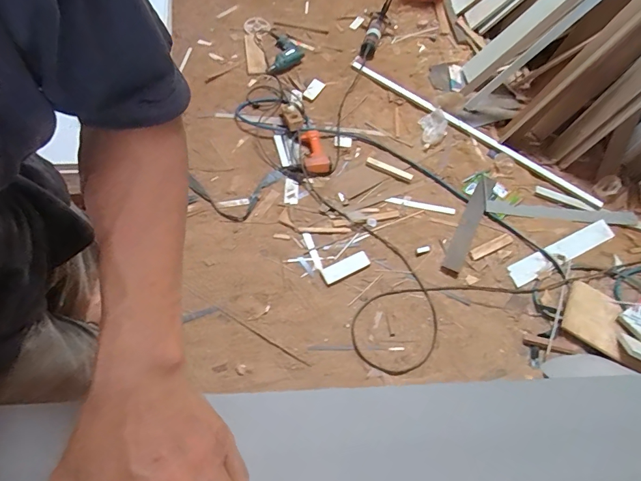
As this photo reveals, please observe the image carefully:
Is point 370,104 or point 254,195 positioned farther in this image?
point 370,104

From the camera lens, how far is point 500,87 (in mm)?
1755

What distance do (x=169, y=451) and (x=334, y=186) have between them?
4.318 ft

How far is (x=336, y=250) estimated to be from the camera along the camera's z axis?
138.9cm

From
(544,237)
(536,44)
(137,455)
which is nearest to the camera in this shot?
(137,455)

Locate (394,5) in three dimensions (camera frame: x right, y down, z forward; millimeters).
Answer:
(387, -1228, 2032)

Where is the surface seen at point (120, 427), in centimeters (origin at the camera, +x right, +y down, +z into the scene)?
(-12.5, 11.6, 24.2)

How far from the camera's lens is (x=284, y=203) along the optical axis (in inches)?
57.52

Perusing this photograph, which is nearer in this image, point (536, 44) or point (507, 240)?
point (507, 240)

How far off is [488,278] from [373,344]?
0.501 m

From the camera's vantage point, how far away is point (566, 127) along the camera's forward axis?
1717 mm

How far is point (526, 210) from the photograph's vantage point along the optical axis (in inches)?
59.99

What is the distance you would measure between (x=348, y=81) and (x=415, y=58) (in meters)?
0.399

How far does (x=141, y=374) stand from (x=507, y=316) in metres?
1.324

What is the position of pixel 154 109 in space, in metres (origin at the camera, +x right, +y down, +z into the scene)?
(-0.127, -0.101, 0.298)

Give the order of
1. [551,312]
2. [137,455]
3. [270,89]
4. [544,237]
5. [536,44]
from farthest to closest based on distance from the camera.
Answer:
[536,44] > [270,89] > [544,237] > [551,312] > [137,455]

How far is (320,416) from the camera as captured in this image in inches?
14.94

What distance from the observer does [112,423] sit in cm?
24.3

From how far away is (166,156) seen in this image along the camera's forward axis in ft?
1.026

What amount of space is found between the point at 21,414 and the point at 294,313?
0.934 meters

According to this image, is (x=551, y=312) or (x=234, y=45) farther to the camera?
(x=234, y=45)

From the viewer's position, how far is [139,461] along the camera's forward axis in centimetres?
23.4

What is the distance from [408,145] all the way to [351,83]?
1.442 ft
